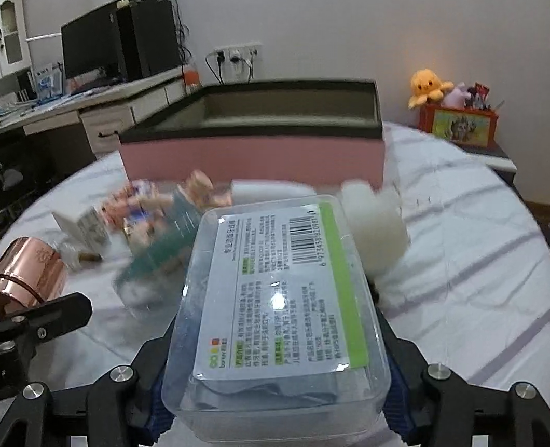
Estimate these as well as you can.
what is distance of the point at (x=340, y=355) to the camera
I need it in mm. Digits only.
73
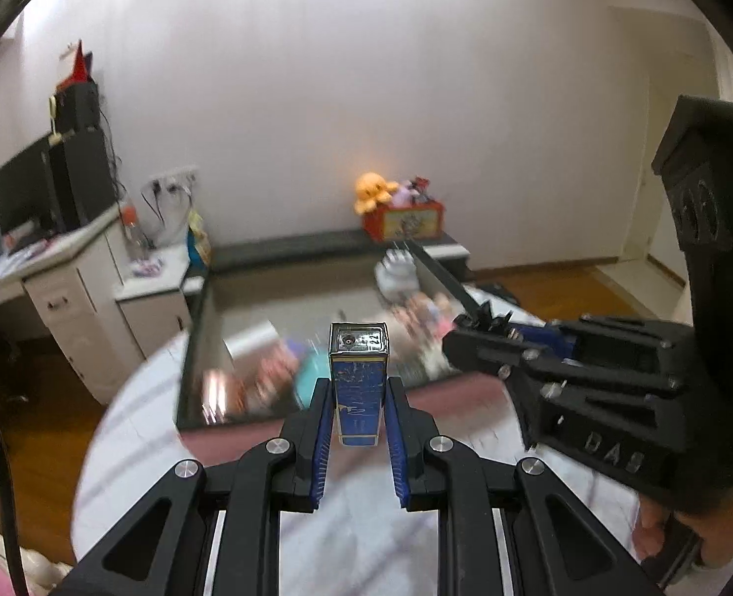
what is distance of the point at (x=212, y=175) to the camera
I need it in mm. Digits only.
1072
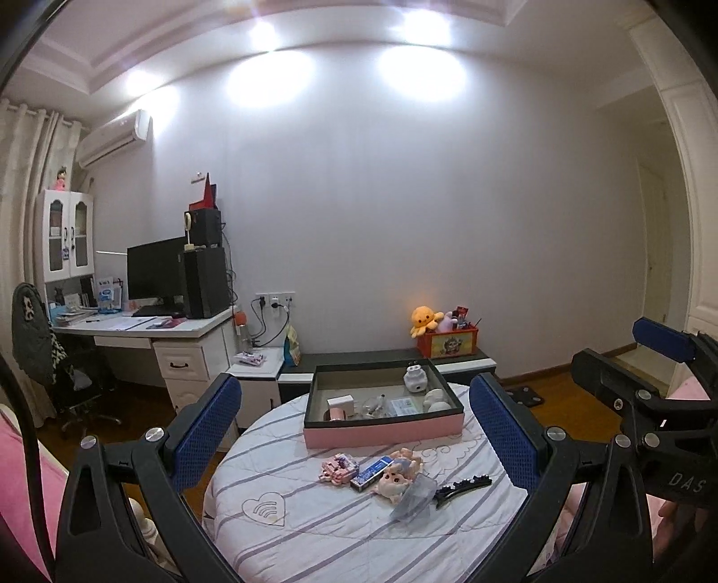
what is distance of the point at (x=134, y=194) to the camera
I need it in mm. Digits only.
1446
